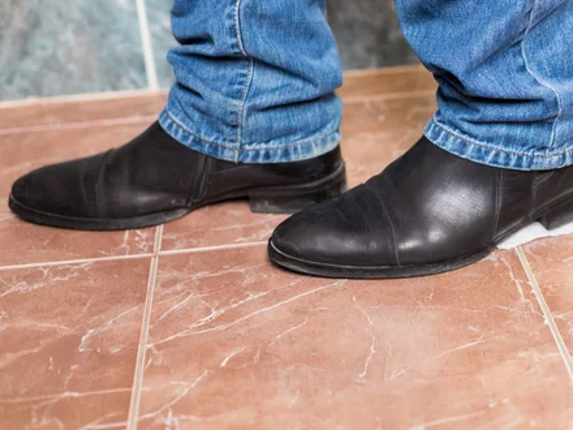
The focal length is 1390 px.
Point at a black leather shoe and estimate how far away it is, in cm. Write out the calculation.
Position in the image: (164, 185)
Endpoints: (11, 193), (344, 175)
Size in pixels = sqrt((344 - 11)^2 + (193 - 175)^2) = 333 px
Physical size: about 30.2 cm
Depth = focal length * physical size / size in pixels = 1390 * 30.2 / 333 = 126.1 cm
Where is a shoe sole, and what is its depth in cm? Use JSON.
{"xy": [545, 218], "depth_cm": 120.9}
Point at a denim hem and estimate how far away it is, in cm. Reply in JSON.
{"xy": [515, 157], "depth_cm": 115.8}
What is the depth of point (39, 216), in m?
1.26
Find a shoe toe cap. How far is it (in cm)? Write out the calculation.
Position in the image: (332, 237)
Endpoints: (271, 236), (390, 240)
Size in pixels = sqrt((390 - 271)^2 + (240 - 236)^2) = 119 px
Physical size: about 9.8 cm
Depth = focal length * physical size / size in pixels = 1390 * 9.8 / 119 = 114.5 cm
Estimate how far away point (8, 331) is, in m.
1.10
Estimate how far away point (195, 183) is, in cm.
125.3
